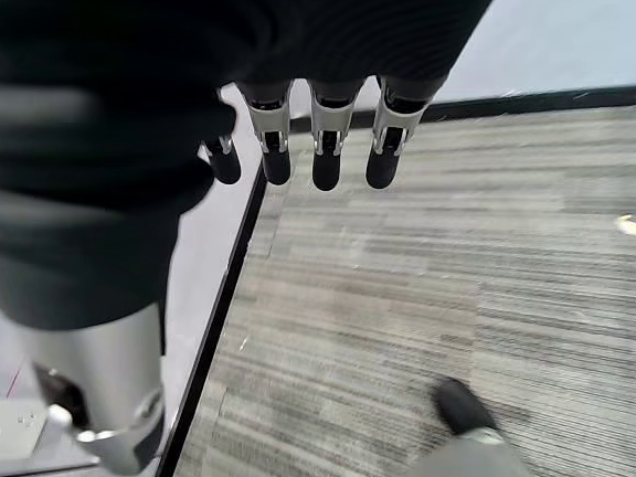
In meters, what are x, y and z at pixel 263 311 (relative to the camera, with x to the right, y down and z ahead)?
(-0.123, 0.165, 0.768)

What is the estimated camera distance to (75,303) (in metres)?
0.060

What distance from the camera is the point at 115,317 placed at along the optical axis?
65 millimetres

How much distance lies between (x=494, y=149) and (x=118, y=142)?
745 millimetres

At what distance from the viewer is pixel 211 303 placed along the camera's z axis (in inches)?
33.30

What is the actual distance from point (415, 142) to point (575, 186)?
0.297 meters

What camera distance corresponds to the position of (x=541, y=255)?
58.4cm

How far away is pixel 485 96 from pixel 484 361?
518 millimetres

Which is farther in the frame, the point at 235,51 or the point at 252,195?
the point at 252,195

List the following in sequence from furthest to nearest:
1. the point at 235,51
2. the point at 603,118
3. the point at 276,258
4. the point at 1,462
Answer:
the point at 276,258 → the point at 603,118 → the point at 1,462 → the point at 235,51

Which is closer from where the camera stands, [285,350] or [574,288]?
[574,288]

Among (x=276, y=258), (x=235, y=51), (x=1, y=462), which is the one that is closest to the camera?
(x=235, y=51)

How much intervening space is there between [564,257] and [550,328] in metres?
0.116

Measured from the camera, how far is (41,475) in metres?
0.503

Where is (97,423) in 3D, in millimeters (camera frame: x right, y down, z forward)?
(-47, 39, 69)

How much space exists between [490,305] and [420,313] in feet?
0.366

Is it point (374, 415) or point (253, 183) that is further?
point (253, 183)

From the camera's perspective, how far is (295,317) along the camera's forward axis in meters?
0.727

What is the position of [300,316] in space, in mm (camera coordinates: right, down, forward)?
(-36, 164, 723)

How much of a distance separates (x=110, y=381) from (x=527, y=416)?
59.9 centimetres

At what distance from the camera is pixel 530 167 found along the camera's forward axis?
0.647 m

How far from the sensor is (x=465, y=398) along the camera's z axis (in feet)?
1.742

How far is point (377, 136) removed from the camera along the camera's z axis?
0.154 meters
